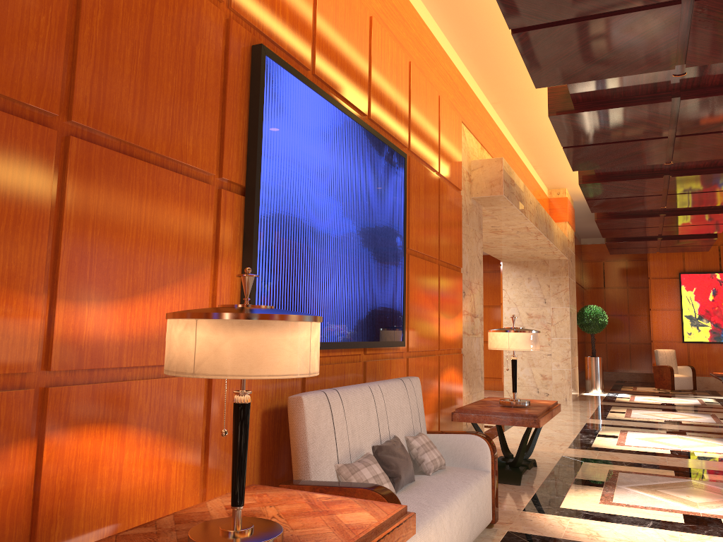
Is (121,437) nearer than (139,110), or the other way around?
(121,437)

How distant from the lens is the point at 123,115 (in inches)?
88.1

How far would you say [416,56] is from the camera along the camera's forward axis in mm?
5353

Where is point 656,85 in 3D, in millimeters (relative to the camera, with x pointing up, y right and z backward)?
(1381, 2528, -5366)

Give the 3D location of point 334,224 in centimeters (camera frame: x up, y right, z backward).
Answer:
(13, -16, -362)

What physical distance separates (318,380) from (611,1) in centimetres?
290

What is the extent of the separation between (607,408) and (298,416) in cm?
940

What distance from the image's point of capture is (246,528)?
5.80 ft

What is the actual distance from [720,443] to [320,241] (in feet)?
21.2

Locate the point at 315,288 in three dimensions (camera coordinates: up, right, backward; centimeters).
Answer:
(-23, -25, -338)

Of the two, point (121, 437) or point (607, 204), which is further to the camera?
point (607, 204)

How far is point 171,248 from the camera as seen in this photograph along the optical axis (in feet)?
8.00

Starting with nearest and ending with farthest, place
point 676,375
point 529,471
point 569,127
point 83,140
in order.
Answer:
point 83,140
point 529,471
point 569,127
point 676,375

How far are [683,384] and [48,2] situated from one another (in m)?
15.7

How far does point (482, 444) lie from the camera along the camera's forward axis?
403cm

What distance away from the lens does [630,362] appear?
58.8 feet

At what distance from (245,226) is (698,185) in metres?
7.60

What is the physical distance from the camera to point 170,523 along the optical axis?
79.3 inches

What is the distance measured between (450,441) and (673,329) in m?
13.6

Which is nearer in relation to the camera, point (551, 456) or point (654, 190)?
point (551, 456)

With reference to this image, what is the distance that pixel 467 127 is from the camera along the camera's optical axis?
6.86 m

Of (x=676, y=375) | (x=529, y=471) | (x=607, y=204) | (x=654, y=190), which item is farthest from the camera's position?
(x=676, y=375)

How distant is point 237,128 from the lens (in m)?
2.87
